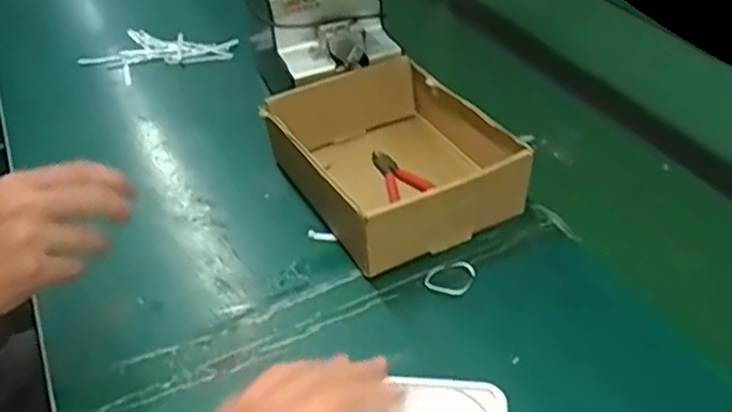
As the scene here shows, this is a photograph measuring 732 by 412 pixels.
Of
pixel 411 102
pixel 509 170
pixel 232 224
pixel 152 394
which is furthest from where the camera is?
pixel 411 102

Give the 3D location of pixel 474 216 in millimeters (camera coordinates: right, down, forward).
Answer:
(95, 9, 612)

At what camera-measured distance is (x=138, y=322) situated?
56.3 cm

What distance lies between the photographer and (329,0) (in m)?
0.71

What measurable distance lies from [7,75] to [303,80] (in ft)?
4.36

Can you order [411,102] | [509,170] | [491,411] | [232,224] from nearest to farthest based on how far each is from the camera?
[491,411], [509,170], [232,224], [411,102]

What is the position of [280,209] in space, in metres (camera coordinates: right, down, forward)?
(-0.082, 0.003, 0.672)

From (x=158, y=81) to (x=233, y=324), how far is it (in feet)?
1.44

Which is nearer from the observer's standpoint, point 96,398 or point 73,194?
point 73,194

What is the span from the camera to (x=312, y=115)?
712 mm

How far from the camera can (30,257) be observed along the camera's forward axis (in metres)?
0.46

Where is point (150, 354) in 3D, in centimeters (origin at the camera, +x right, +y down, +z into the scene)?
(-16.7, 11.5, 54.1)

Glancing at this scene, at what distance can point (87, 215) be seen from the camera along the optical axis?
47.5cm

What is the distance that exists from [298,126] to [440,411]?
0.36 m

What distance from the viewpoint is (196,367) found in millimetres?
536

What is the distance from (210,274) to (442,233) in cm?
20.5

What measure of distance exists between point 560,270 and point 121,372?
37.3 centimetres

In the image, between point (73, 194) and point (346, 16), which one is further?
point (346, 16)

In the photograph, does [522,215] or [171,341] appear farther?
[522,215]

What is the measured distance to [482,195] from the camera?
0.60 metres

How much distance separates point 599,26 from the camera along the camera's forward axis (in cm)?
125.8

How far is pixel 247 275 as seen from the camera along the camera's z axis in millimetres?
609

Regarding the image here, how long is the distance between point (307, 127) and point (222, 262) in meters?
0.17
